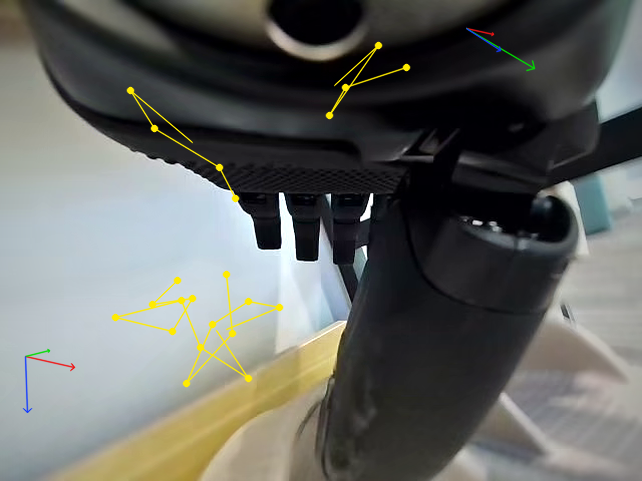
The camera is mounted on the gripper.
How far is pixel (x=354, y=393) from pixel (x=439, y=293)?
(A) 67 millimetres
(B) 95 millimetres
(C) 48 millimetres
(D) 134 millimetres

C

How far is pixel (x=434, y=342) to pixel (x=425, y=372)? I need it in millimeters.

10 millimetres

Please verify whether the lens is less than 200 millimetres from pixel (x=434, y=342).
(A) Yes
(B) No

A

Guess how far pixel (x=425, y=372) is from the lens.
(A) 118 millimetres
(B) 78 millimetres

B

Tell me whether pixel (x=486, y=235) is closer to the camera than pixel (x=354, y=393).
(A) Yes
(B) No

A

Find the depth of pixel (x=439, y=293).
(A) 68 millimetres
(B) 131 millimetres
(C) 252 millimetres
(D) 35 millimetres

A

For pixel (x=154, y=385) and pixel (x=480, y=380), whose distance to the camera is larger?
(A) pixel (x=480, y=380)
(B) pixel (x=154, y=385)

B

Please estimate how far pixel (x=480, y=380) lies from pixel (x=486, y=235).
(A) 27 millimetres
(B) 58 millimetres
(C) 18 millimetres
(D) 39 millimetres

D

